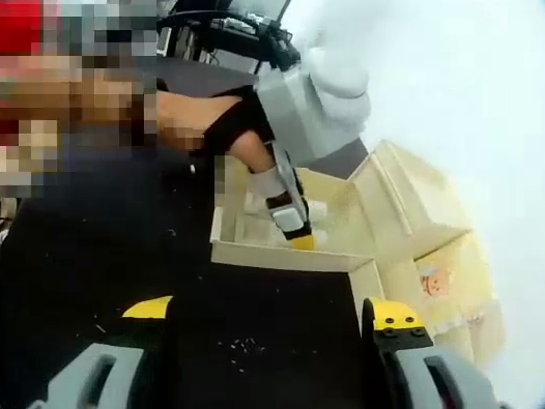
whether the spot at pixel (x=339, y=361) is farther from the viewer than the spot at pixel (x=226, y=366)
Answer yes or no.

Yes.

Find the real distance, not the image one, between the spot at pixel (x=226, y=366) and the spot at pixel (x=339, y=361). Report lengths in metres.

0.135 meters.

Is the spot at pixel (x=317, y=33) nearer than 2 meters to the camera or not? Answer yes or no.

Yes.

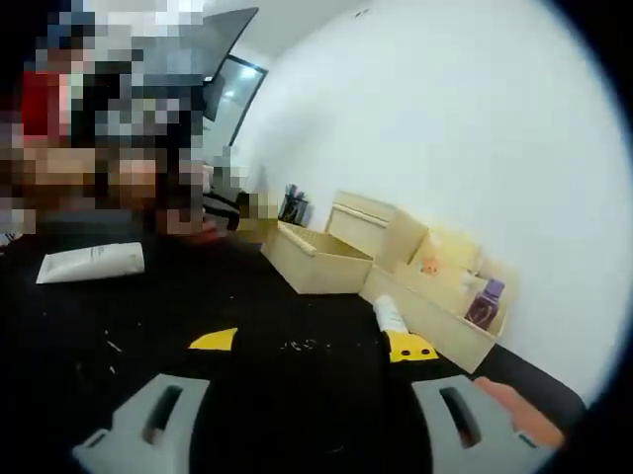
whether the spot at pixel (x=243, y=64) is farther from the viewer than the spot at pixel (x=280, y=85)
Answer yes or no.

Yes.

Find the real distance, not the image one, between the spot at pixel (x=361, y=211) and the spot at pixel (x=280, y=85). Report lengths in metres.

1.765 meters.

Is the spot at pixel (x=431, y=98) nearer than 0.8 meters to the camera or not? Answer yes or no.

Yes.

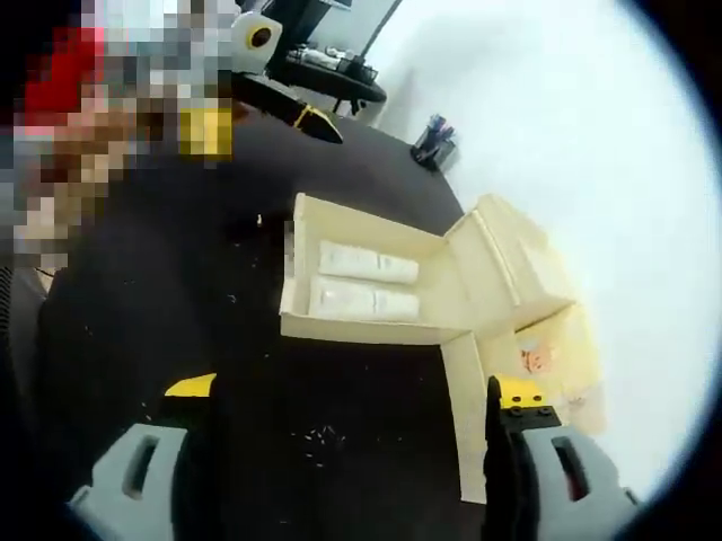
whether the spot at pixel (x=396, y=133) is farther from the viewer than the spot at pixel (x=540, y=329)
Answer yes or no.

Yes.

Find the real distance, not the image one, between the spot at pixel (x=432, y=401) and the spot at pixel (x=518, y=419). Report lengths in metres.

0.192 meters.

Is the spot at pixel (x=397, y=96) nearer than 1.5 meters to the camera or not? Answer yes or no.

Yes.

